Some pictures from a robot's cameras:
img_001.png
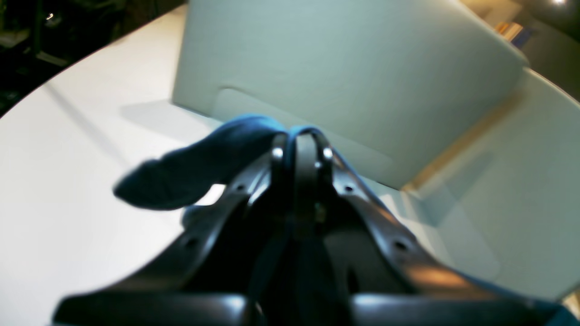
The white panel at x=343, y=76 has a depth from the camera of 59.6 cm.
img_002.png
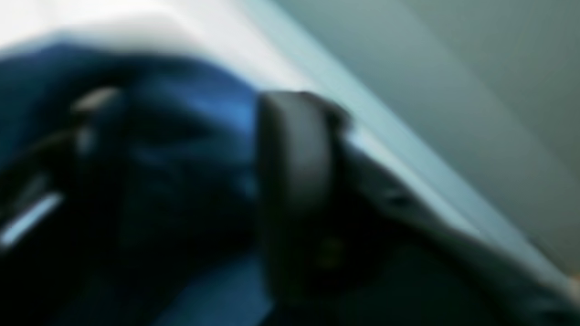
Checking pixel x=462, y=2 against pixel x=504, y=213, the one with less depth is pixel x=462, y=2.
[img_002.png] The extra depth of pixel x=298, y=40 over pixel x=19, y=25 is 24.9 cm.
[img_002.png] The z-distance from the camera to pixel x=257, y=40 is 54.2 cm.
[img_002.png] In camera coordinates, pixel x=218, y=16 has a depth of 51.6 cm.
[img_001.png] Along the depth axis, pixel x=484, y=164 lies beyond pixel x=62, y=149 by 26.2 cm.
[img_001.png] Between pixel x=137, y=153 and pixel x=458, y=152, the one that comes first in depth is pixel x=137, y=153.
